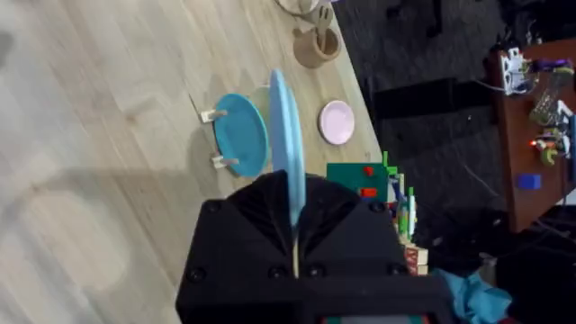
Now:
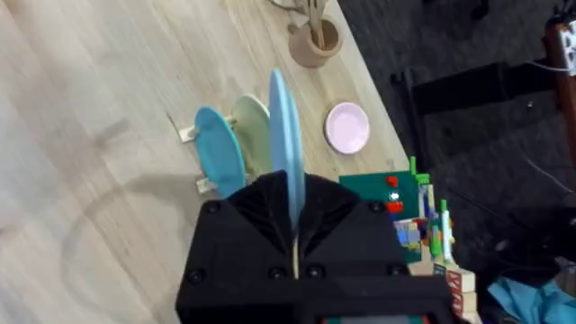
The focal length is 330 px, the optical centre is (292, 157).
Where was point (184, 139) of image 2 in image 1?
[204, 120]
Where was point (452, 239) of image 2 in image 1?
[415, 219]
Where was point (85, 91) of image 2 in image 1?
[119, 69]
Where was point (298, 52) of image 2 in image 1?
[301, 54]
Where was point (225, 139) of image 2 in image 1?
[251, 122]
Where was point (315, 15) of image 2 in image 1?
[323, 25]
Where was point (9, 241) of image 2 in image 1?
[45, 201]
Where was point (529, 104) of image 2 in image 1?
[469, 117]
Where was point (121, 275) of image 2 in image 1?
[141, 238]
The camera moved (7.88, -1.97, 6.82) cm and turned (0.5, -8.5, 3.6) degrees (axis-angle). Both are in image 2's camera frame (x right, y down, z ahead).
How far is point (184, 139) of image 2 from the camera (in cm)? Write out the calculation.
Same point in image 1: (204, 120)
Lens distortion: small
Without the rotation = (204, 120) rotated by (-0.5, 8.5, -3.6) degrees = (253, 128)
Shift in x = 253 - 184 = 69 px
Pixels from centre = 253 - 292 = -39 px
Depth = (focal length × move right - pixels from centre × move ahead) / shift = (330 × 7.88 - (-39) × 6.82) / 69 = (2600.4 - (-265.98)) / 69 = 2866.38 / 69 = 41.5 cm
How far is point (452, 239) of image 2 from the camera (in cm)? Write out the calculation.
Same point in image 1: (415, 219)
Lens distortion: small
Without the rotation = (415, 219) rotated by (-0.5, 8.5, -3.6) degrees = (479, 217)
Shift in x = 479 - 452 = 27 px
Pixels from centre = 479 - 292 = 187 px
Depth = (focal length × move right - pixels from centre × move ahead) / shift = (330 × 7.88 - 187 × 6.82) / 27 = (2600.4 - 1275.34) / 27 = 1325.06 / 27 = 49.1 cm
